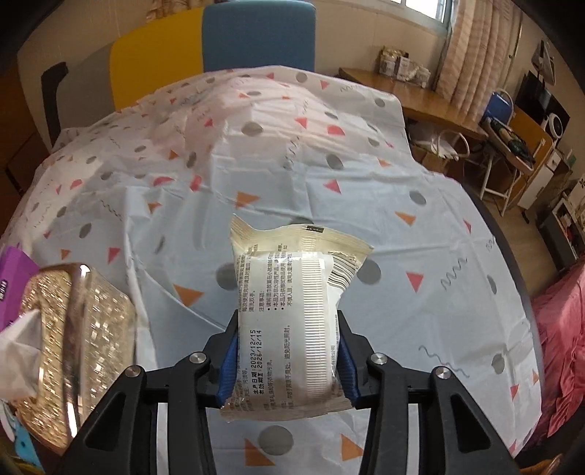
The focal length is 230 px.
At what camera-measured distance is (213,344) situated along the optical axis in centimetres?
8.5

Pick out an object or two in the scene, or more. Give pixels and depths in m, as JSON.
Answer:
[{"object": "patterned tablecloth", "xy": [421, 227], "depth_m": 0.278}, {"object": "soft white packet", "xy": [293, 311], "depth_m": 0.096}]

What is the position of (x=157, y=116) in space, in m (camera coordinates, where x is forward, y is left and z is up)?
(0.497, 0.395, 0.421)

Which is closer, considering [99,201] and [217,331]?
[217,331]

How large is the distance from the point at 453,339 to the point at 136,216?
0.437 meters

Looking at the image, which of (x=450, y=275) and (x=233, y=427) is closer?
(x=233, y=427)

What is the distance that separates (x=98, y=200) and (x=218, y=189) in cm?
24.7

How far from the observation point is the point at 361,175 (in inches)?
12.88

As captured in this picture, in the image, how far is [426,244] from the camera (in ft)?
0.863

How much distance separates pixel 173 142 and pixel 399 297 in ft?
1.655

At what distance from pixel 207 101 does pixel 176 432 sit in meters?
0.555

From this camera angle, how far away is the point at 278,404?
0.270ft

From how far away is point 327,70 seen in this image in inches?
31.01

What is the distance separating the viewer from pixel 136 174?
0.347 meters

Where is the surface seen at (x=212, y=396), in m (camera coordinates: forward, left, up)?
(0.062, 0.025, -0.048)

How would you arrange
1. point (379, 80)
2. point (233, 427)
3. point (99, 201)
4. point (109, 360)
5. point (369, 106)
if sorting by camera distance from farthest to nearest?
point (379, 80) → point (369, 106) → point (99, 201) → point (233, 427) → point (109, 360)

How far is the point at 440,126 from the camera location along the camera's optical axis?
21.98 inches

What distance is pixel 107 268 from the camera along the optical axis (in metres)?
0.230
